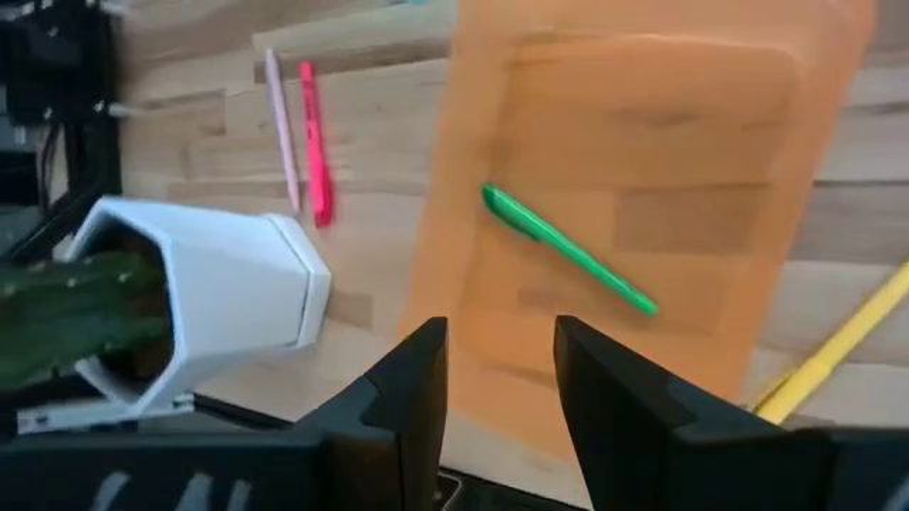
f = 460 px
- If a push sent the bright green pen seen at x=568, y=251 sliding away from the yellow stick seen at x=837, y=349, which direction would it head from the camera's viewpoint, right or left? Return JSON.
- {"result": "left"}
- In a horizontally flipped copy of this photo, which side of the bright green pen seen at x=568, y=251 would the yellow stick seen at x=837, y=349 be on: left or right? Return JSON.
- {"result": "left"}
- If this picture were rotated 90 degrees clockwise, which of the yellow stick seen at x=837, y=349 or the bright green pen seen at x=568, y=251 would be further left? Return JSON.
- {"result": "the yellow stick"}
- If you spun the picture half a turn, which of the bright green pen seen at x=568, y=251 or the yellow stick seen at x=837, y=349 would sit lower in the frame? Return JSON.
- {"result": "the bright green pen"}
